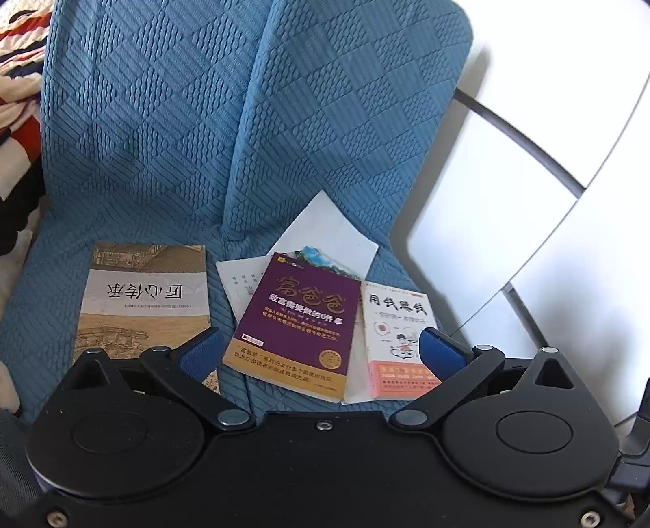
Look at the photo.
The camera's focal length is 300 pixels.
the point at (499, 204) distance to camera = 0.53 m
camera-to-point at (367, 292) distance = 0.52 m
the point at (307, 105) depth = 0.42 m
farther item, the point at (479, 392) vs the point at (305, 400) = The point at (305, 400)
